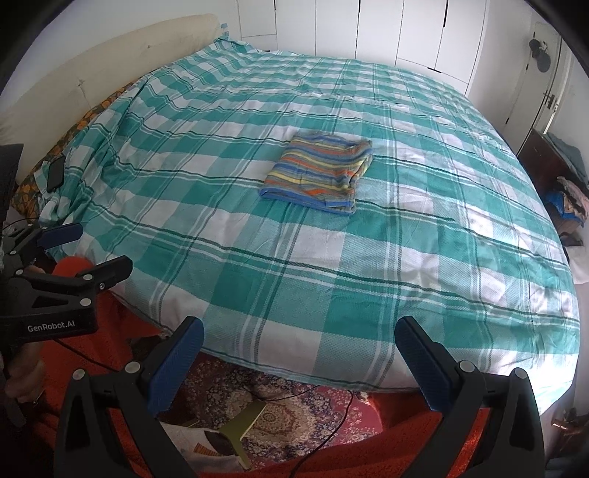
Input: Relative to the camera, is point <281, 305> nearer than point <222, 222>? (Y/N)
Output: Y
Input: Distance of point <394, 323> from the lens, in meters?
Output: roughly 0.288 meters
Input: For this photo, is point <230, 250> or point <251, 177> closer to the camera?
Output: point <230, 250>
Input: Would point <275, 332> be farther from the viewpoint than point <426, 186>? (Y/N)
Output: N
Input: What distance is there between point <222, 222> and point <230, 250>, in meters?
Output: roughly 0.070 meters
